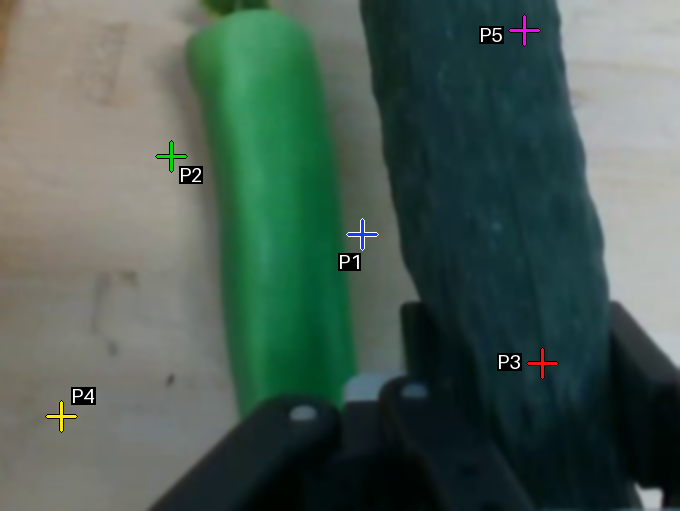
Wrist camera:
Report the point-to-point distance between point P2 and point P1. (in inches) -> approximately 2 inches
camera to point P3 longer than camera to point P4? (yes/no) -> no
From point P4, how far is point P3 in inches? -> approximately 5 inches
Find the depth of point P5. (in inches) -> approximately 7 inches
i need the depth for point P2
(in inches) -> approximately 10 inches
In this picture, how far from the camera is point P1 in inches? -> approximately 10 inches
